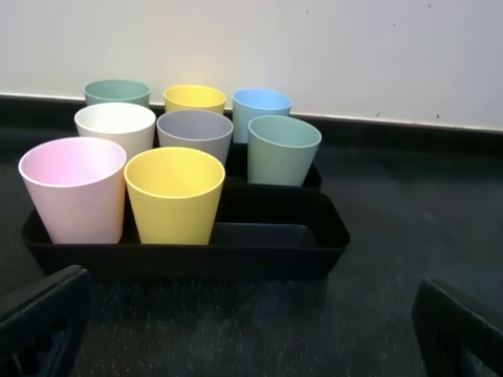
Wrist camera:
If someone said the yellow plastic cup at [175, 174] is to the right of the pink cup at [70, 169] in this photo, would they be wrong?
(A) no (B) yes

(A) no

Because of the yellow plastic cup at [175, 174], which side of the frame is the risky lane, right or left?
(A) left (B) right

(A) left

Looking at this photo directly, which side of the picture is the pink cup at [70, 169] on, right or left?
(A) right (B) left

(B) left

